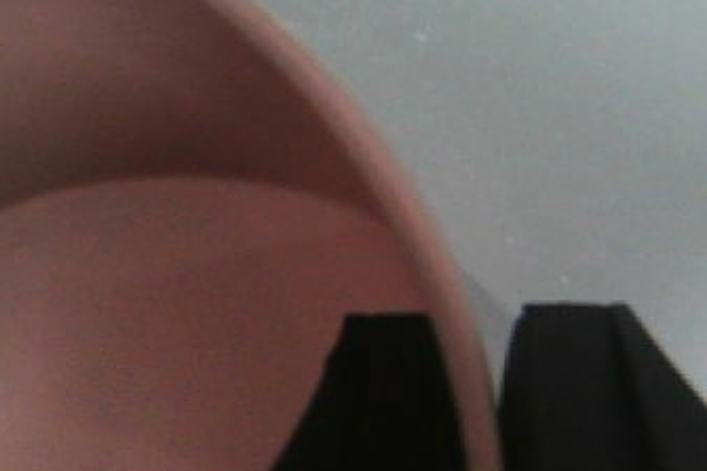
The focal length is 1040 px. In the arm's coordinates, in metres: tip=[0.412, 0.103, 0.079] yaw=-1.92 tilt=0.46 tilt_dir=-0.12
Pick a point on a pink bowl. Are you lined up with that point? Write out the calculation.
Pink bowl: pixel (98, 216)
Going straight down, the gripper lands at: (491, 391)
Gap right in the image ≈ -0.063 m
Gap up in the image ≈ 0.020 m
Image right, in the arm's axes = (cos(yaw), sin(yaw)) = (cos(-1.92), sin(-1.92)) = (-0.342, -0.940)
Image up, in the arm's axes = (-sin(yaw), cos(yaw)) = (0.940, -0.342)
Move = gap right × image right + gap up × image up = -0.063 × (-0.342, -0.940) + 0.020 × (0.940, -0.342) = (0.040, 0.052) m
Goal = tip + move = (0.412, 0.103) + (0.040, 0.052) = (0.452, 0.155) m
Length of the move = √(0.040² + 0.052²) = 0.066 m
Lined up (within 0.02 m)? 0.066 ≥ 0.02, so no
